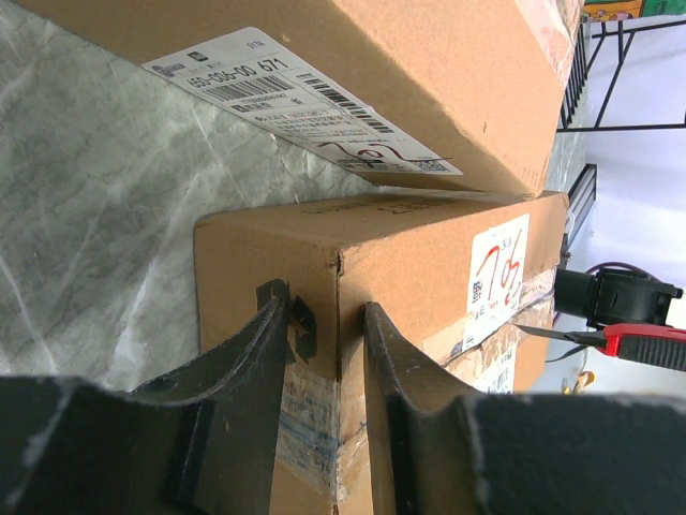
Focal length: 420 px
camera to pixel (128, 377) distance pls
180 mm
Which object has the greater depth, pixel (613, 42) or pixel (532, 458)?
pixel (613, 42)
I need to know: is pixel (221, 87) over 260 mm from the camera?
no
